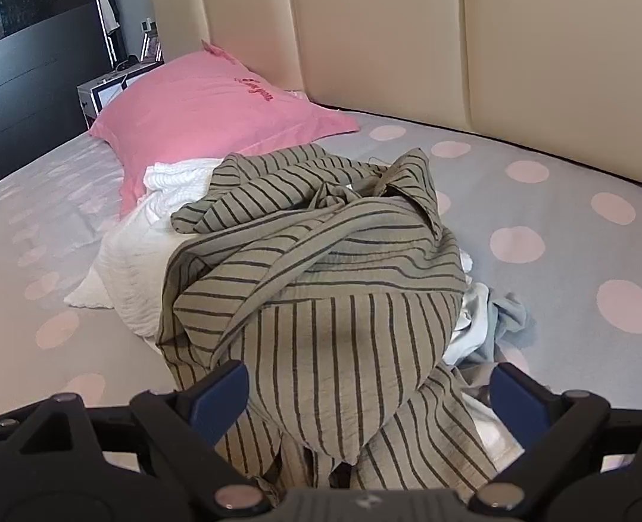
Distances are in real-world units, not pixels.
Straight-line distance, the spot at (109,341) to the spot at (629,368): 22.2 in.
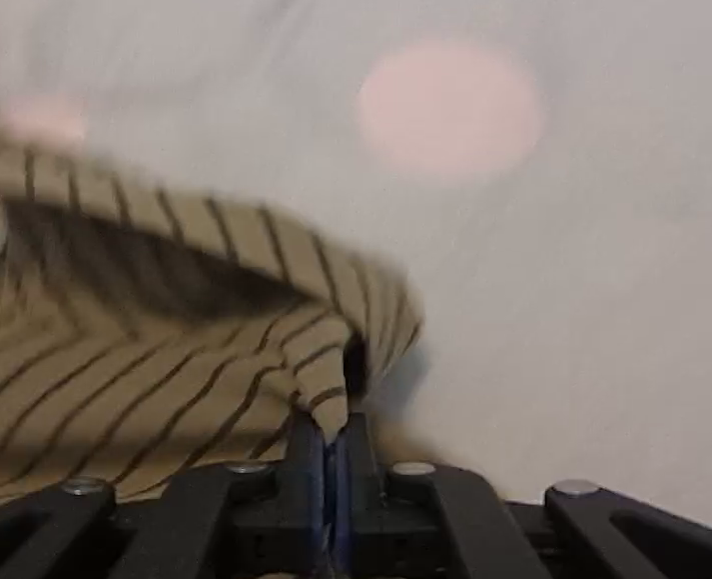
Straight-line distance, the spot at (173,81) to the spot at (422,286): 6.1 in.
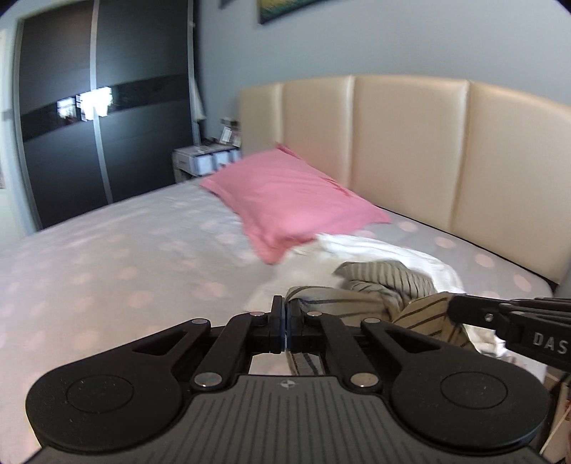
Straight-line distance, the spot at (258,307) to the spot at (149,99): 86.3 in.
